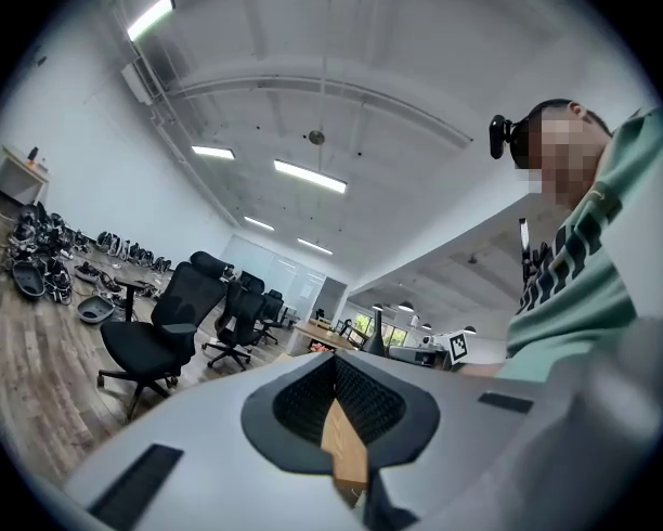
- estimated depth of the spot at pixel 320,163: 9.6ft
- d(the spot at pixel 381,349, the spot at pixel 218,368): 6.1ft
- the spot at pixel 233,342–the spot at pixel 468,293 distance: 22.6ft
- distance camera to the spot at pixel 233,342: 5.0ft
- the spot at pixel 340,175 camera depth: 10.4ft
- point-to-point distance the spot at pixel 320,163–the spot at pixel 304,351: 13.7ft
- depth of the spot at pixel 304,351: 11.9ft
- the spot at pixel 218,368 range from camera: 4.8ft
